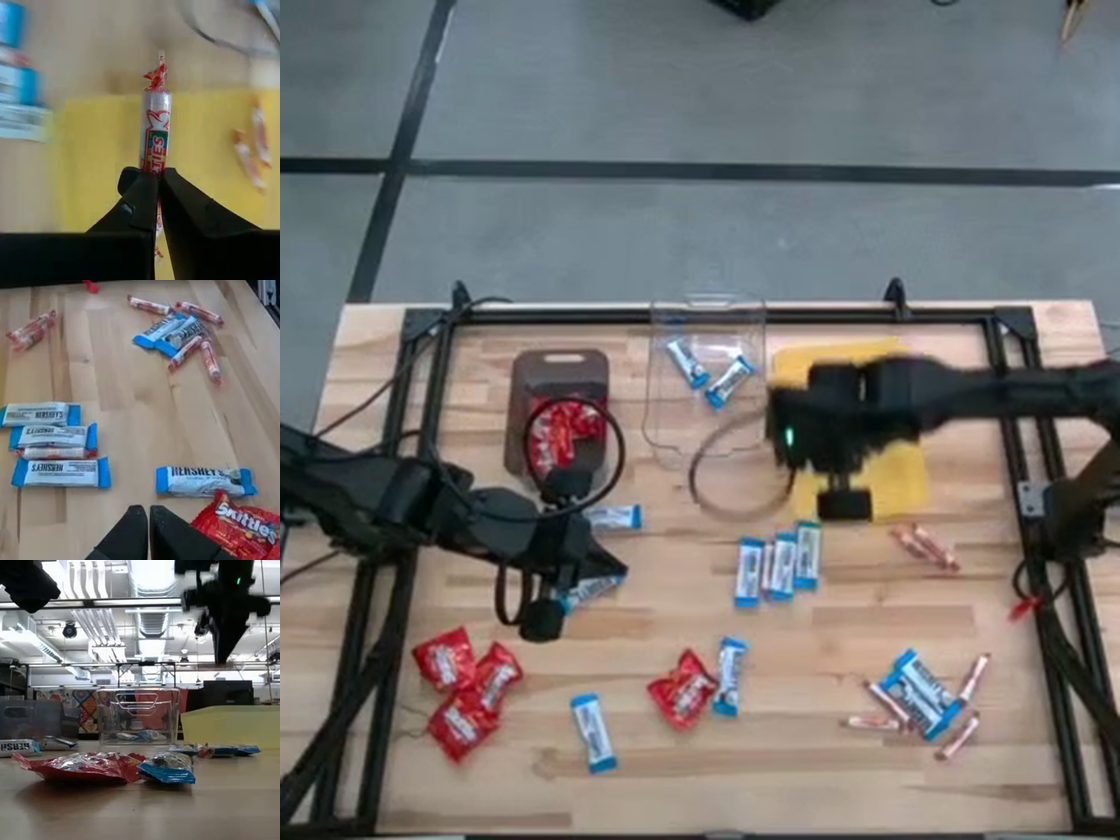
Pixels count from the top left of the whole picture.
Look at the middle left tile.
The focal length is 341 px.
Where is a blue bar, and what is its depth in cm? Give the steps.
Location: (203, 481)
Endpoints: (157, 480), (254, 483)
Size in the image = sqrt((254 - 157)**2 + (483 - 480)**2) = 97 px
True size ~ 9.4 cm
Depth = focal length * true size / size in the image = 341 * 9.4 / 97 = 33.0 cm
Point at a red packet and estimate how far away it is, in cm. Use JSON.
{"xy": [245, 524], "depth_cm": 29.3}
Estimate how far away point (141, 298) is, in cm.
53.7
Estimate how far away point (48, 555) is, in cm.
29.5
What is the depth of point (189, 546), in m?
0.075
